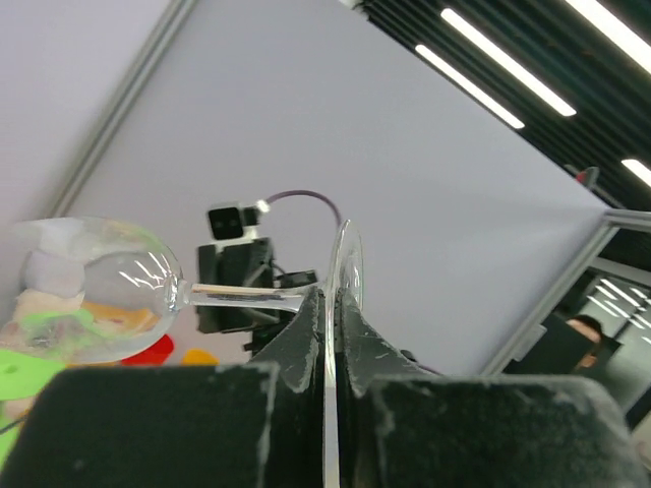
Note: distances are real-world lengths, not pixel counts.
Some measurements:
The direct distance between the spot at pixel 430,102 and the spot at pixel 499,51 works out to 2.39 m.
The range from the camera to the spot at pixel 550,79 is 2.65 m.
The depth at the spot at pixel 478,151 is 0.86 m.
Weighing the spot at pixel 565,80 against the spot at pixel 430,102 for camera distance, the nearer is the spot at pixel 430,102.
